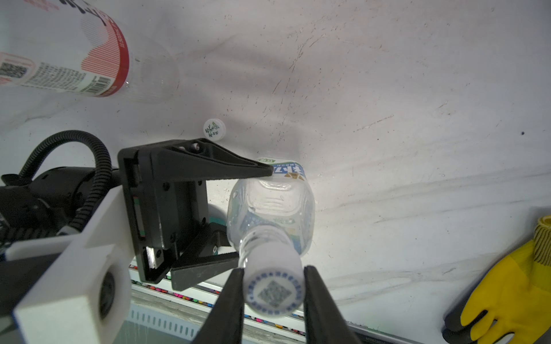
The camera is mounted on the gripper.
- please estimate depth for the surface at (285, 129)
Reply in plain English.
- The surface at (285, 129) sits about 10.9 inches away.
- Estimate the distance from the camera to the surface at (380, 198). Reply in plain English.
- The camera is 11.2 inches from the surface at (380, 198).
- distance camera the surface at (494, 78)
Reply in plain English.
- The depth is 9.5 inches.
- Distance between the surface at (171, 113) and the surface at (380, 198) please
Reply in plain English.
- The distance is about 13.1 inches.
- Of the surface at (163, 183) and the surface at (320, 273), which sits deeper in the scene? Reply in plain English.
- the surface at (320, 273)
- From where this photo was taken, how far away is the surface at (327, 303)? Reply in plain English.
- 2.8 inches from the camera.
- distance from camera to the surface at (171, 113)? Reply in plain English.
- Approximately 11.4 inches.
